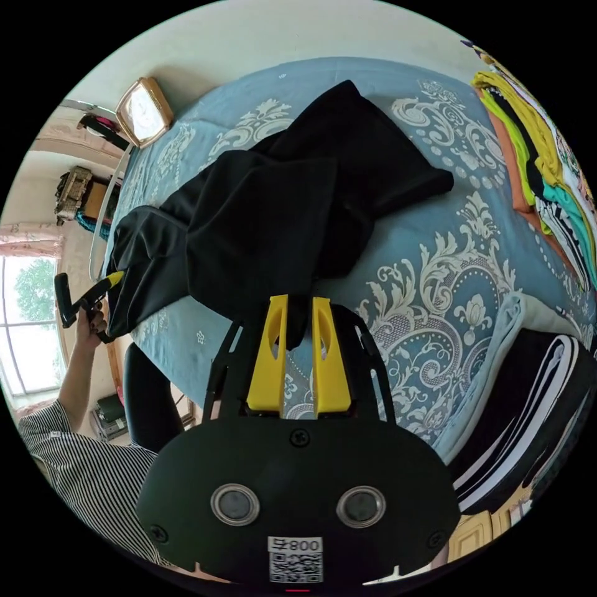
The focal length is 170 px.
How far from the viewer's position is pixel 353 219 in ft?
0.668

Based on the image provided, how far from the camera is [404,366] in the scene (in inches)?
7.98

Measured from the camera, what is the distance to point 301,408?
0.246m

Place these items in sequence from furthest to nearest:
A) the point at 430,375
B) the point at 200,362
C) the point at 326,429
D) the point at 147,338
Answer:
the point at 147,338
the point at 200,362
the point at 430,375
the point at 326,429

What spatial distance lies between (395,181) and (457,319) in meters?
0.212

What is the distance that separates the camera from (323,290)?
0.238 metres

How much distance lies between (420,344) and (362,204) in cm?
20.1

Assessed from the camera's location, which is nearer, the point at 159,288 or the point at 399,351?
the point at 399,351

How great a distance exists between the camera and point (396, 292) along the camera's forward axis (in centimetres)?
20.7

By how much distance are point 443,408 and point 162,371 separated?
0.636 metres

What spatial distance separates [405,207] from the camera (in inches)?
7.72

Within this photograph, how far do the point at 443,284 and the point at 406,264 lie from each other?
0.058 m

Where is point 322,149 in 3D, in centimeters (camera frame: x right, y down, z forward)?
(3.5, -25.6, 22.2)

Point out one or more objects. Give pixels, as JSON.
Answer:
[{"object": "striped shirt", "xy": [81, 460]}, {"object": "striped folded cloth", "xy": [535, 398]}, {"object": "framed clock", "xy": [145, 111]}]

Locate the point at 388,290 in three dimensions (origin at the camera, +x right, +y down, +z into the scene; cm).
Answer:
(11.3, -1.7, 21.1)

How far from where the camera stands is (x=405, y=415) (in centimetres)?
19.8

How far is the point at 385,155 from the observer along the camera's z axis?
0.633 feet

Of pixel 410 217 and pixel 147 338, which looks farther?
pixel 147 338
